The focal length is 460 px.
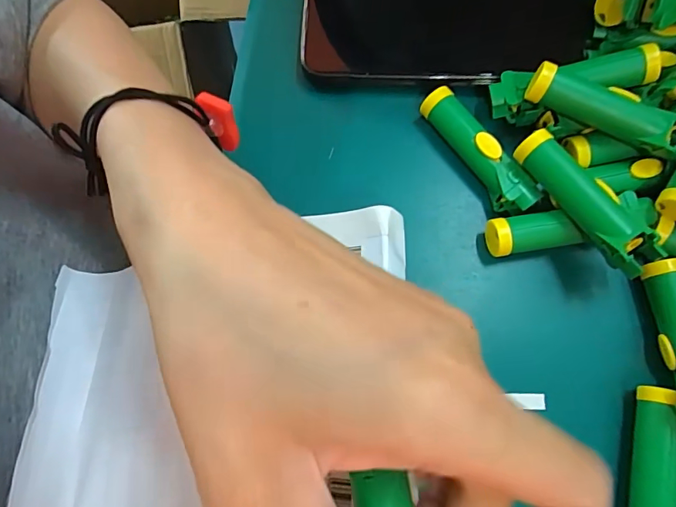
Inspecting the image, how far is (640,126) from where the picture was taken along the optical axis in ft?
0.735

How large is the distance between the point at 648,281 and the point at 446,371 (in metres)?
0.179

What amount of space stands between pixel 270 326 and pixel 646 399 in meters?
0.196

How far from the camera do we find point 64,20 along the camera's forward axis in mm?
212

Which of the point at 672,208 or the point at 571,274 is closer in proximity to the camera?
the point at 672,208

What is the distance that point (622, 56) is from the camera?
0.236 meters

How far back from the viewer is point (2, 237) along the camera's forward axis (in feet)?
0.810

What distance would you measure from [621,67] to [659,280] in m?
0.110

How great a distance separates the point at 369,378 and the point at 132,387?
0.574ft

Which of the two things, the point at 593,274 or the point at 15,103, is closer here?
the point at 15,103

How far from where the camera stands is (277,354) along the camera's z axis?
0.101 meters

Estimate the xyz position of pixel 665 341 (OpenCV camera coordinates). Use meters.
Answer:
(0.158, 0.043, 0.221)

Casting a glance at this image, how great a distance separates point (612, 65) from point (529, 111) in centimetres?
4.5

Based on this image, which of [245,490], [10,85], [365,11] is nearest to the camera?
[245,490]

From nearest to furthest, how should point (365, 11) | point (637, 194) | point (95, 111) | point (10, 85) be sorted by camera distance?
1. point (95, 111)
2. point (10, 85)
3. point (637, 194)
4. point (365, 11)

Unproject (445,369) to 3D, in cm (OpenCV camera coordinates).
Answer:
(2.4, 2.6, 10.2)

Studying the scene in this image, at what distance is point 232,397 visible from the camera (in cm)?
10.0

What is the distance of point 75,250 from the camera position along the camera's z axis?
280mm

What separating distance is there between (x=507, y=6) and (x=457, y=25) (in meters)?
0.034

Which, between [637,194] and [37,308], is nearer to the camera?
[637,194]

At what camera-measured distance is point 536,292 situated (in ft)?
0.859

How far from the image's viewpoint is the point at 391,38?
1.098 ft

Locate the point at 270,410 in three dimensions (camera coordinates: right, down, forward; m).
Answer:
(-0.015, 0.034, 0.100)
